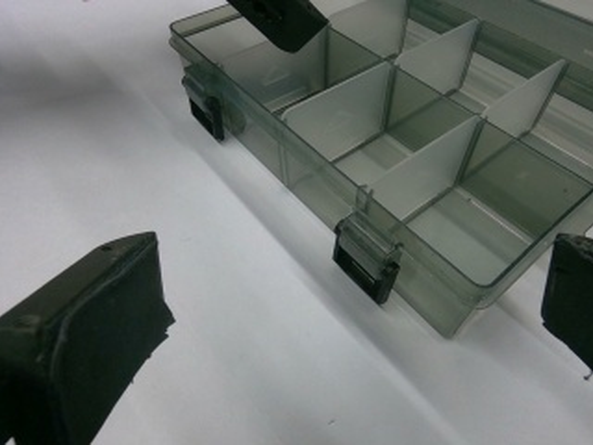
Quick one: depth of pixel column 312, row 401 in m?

0.134

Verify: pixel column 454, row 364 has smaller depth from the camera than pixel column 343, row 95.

Yes.

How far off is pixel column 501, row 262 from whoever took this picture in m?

0.162

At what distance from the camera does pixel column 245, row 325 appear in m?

0.151

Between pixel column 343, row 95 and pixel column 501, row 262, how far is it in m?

0.097

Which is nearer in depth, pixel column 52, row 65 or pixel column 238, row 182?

pixel column 238, row 182

